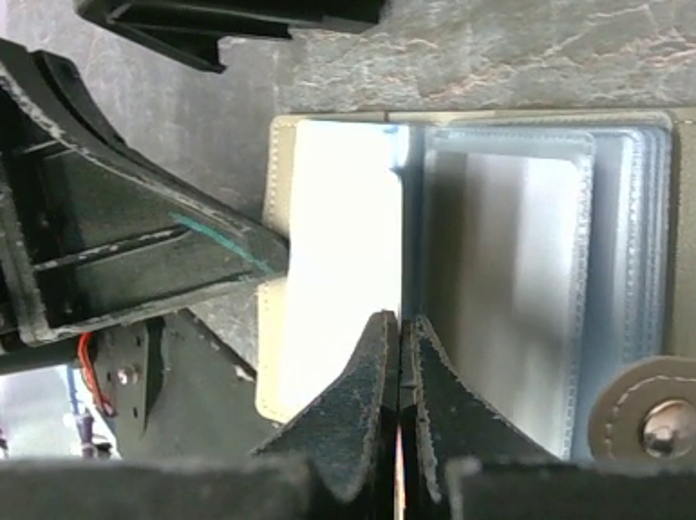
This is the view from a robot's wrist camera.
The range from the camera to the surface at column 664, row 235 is 13.0 cm.
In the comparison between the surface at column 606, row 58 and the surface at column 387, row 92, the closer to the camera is the surface at column 606, row 58.
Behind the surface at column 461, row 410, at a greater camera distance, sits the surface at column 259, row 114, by 16.8 cm.
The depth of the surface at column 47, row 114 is 23.5 cm.
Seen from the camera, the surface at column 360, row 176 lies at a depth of 20.1 cm.
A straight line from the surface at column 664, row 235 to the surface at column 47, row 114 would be 19.3 cm long.
